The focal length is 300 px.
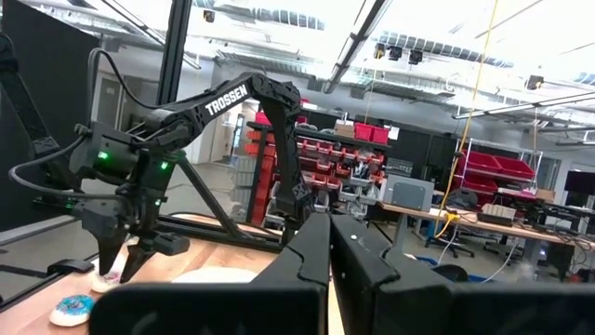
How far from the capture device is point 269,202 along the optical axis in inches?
101.73

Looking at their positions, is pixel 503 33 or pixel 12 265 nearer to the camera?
pixel 12 265

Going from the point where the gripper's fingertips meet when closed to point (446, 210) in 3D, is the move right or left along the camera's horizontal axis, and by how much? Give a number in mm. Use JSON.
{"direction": "right", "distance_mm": 1158}

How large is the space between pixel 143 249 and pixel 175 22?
542 millimetres

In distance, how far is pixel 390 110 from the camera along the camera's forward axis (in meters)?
4.719

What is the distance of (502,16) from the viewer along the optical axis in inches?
125.18

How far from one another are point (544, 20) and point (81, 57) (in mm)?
4502

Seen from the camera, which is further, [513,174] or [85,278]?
[513,174]

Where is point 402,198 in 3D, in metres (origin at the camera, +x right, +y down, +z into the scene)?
(0.773, 0.227, 2.258)

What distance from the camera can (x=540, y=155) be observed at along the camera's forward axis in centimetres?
455.3

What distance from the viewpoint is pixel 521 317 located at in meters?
0.036

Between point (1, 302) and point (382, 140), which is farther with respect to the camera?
point (382, 140)

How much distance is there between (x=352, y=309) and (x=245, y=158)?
2.763 m

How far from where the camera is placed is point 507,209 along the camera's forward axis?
2.368 metres

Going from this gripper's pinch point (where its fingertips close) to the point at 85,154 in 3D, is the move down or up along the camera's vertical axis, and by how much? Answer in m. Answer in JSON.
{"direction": "up", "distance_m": 0.037}

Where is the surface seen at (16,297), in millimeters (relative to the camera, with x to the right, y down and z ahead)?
(-387, 176, 409)

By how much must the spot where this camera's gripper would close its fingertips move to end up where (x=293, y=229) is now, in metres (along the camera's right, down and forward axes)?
(-0.025, 0.131, 0.628)

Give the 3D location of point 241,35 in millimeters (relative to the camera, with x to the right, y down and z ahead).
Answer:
(-819, -1868, 4224)

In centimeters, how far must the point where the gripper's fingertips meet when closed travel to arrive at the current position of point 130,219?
39.6

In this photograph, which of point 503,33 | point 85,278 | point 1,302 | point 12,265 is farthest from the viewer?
point 503,33

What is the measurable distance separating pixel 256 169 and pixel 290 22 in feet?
6.602

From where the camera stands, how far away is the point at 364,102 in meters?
4.754

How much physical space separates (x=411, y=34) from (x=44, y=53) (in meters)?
3.599

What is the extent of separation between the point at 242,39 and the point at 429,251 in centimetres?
368.2

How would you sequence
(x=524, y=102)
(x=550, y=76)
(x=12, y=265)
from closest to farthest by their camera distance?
(x=12, y=265)
(x=550, y=76)
(x=524, y=102)

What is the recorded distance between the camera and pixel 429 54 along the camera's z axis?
3953 mm

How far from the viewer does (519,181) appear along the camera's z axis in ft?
11.404
